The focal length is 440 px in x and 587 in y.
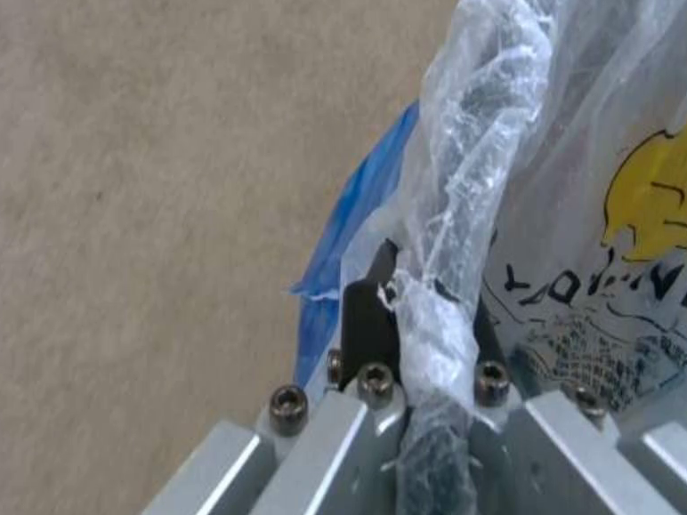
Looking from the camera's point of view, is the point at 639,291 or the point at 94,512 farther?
the point at 94,512

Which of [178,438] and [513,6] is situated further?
[178,438]

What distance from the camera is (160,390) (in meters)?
0.398

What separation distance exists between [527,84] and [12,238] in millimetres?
497

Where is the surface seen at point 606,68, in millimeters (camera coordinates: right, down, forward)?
(98, -53, 156)

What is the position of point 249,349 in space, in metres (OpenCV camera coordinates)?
(-0.089, 0.066, 0.418)

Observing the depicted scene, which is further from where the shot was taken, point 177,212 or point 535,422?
point 177,212

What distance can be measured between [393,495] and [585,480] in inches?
1.64

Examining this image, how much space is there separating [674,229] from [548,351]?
0.308 feet

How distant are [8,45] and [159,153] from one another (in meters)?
0.212

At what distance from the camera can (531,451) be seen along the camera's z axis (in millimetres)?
83

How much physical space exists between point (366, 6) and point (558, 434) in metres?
0.588

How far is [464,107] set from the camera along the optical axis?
106 mm

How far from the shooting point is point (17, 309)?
0.414 meters

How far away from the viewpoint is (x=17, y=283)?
42.2 centimetres

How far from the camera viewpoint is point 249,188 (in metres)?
0.479

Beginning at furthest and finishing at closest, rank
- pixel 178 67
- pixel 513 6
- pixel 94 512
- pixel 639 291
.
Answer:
1. pixel 178 67
2. pixel 94 512
3. pixel 639 291
4. pixel 513 6

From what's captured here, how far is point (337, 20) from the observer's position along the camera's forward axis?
22.83 inches

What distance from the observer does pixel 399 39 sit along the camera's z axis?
0.578 metres

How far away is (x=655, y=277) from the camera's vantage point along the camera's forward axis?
209 millimetres

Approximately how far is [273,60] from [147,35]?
0.501ft

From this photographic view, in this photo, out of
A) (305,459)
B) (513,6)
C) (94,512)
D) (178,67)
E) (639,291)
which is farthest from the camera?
(178,67)

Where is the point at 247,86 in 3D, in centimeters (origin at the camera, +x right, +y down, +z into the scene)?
(-11.3, -15.2, 52.8)
